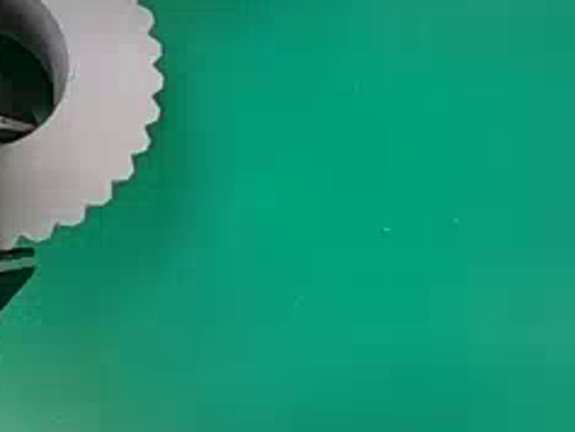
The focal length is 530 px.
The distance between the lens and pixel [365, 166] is 24.7 cm.
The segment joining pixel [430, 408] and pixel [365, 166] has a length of 11.4 cm.
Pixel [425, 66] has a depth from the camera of 26.8 cm.
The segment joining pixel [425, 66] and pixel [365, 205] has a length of 8.2 cm.
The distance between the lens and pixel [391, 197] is 25.1 cm.
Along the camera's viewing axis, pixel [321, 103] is 24.1 cm out.
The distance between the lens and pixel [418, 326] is 24.9 cm.
